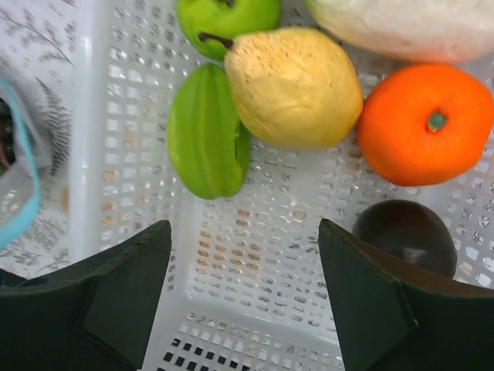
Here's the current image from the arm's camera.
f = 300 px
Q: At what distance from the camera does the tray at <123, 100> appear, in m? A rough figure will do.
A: 0.20 meters
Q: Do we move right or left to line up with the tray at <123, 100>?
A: left
